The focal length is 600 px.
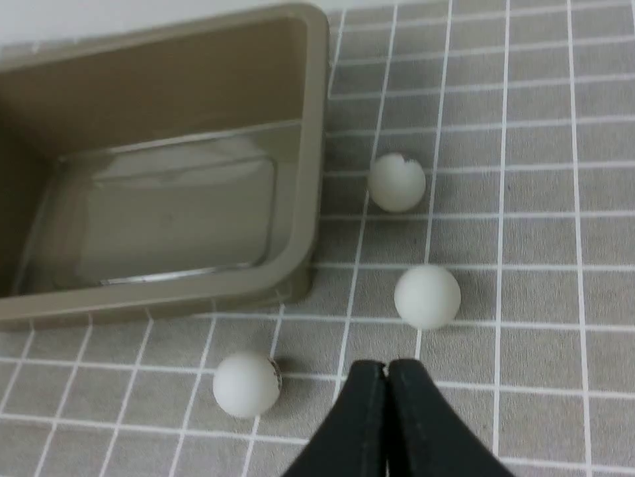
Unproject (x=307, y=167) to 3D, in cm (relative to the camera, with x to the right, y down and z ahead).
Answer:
(-0.6, -4.2, 35.7)

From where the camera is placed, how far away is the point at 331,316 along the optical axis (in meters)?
0.40

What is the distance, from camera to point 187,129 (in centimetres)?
51.1

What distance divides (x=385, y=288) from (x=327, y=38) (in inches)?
6.82

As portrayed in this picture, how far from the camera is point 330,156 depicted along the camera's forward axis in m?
0.47

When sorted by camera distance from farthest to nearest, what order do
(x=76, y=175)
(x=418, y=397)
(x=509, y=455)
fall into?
(x=76, y=175), (x=509, y=455), (x=418, y=397)

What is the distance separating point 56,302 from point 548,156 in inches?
12.86

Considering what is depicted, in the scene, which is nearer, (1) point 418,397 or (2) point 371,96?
(1) point 418,397

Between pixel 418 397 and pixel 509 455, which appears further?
pixel 509 455

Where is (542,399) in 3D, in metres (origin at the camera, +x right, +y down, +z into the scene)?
(0.127, 0.091, 0.330)

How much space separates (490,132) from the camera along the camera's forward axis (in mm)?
435

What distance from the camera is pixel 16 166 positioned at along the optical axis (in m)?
0.50

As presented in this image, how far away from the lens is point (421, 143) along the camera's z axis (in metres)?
0.45

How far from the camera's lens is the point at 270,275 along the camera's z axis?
0.32 m

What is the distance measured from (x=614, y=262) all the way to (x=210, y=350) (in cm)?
27.2

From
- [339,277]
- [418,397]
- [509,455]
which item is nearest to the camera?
[418,397]

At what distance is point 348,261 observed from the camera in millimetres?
419

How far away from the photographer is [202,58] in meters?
0.45

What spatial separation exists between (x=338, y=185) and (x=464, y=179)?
95 mm

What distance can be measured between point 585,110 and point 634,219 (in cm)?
9.6

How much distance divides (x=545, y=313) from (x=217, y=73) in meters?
0.29

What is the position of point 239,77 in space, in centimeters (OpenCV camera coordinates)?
(-5.8, -12.2, 46.3)

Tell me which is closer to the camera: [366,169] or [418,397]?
[418,397]
